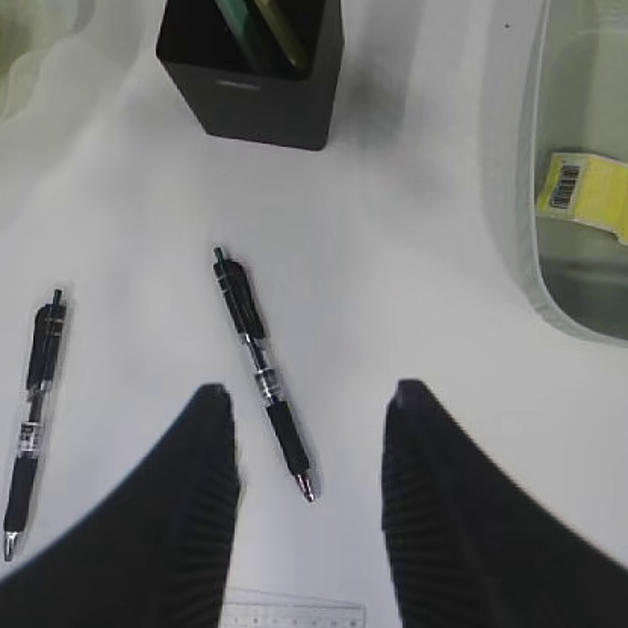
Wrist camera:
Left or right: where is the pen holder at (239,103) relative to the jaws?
Left.

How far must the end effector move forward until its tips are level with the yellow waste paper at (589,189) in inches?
10.5 inches.

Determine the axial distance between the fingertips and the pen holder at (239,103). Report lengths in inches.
10.9 inches.

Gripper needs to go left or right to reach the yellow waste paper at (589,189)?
Right.

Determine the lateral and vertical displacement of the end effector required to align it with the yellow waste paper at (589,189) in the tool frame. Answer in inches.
6.1 inches to the right, 2.4 inches down.

